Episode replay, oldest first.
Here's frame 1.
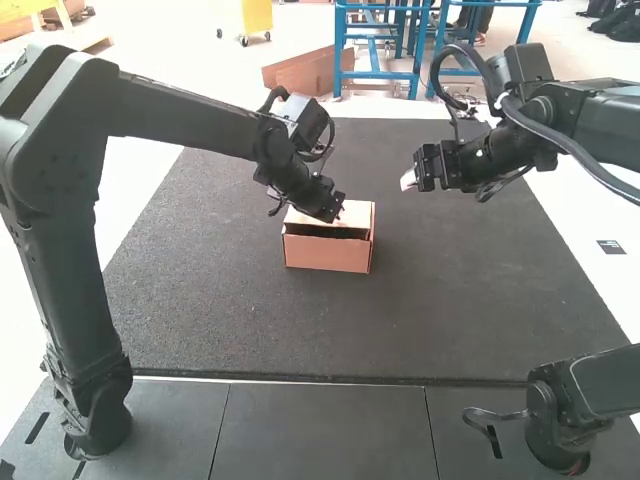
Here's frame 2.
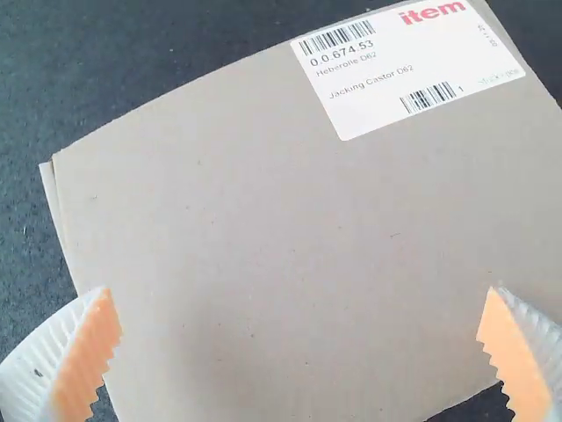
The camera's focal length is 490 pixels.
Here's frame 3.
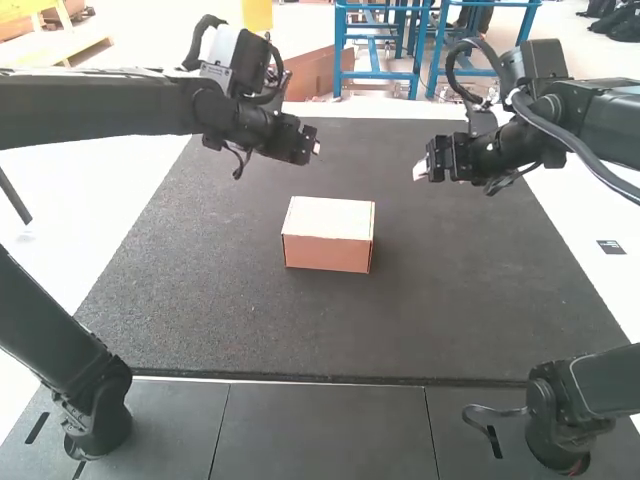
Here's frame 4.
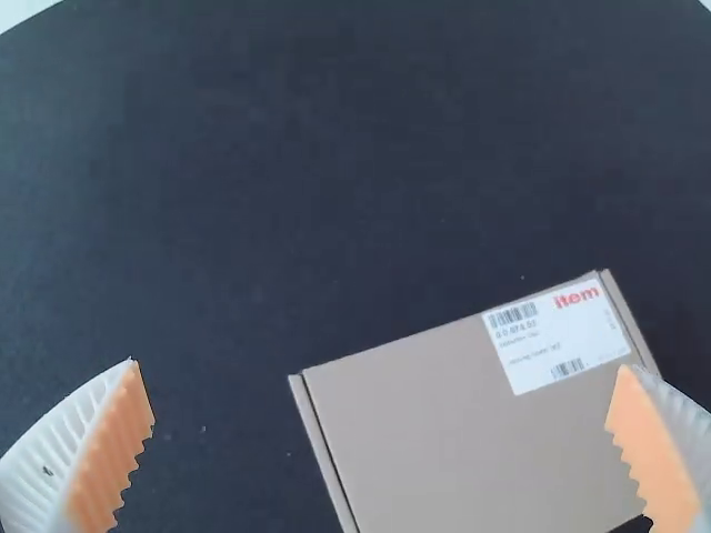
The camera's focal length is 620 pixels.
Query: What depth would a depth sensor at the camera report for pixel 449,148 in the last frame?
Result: 46.8 cm
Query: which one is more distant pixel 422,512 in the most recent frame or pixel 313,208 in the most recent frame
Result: pixel 313,208 in the most recent frame
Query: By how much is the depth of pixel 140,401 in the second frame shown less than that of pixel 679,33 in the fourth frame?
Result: 41.6 cm
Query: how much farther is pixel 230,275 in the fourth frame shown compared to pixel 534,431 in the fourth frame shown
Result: 14.5 cm
